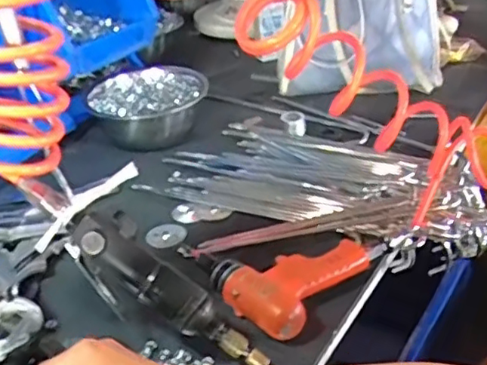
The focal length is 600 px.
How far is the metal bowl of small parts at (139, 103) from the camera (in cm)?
92.5
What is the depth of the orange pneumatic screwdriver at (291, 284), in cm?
60.5
